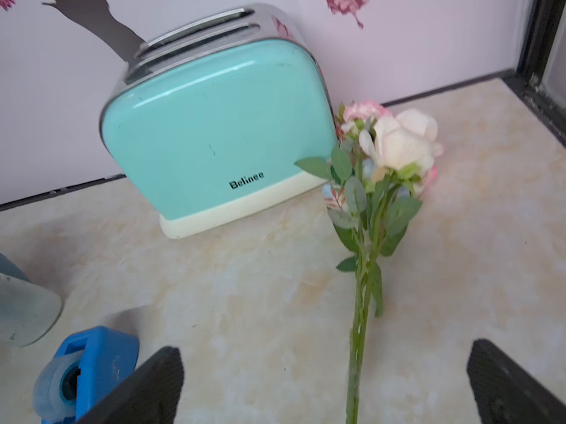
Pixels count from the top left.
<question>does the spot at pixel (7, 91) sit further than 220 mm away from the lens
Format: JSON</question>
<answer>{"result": true}</answer>
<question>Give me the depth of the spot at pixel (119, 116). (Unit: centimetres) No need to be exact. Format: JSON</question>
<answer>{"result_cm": 32}</answer>
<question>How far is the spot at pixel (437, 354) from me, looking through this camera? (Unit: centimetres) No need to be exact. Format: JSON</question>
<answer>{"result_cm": 25}</answer>
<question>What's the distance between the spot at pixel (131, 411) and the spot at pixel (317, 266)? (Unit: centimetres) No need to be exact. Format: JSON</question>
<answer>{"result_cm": 28}</answer>
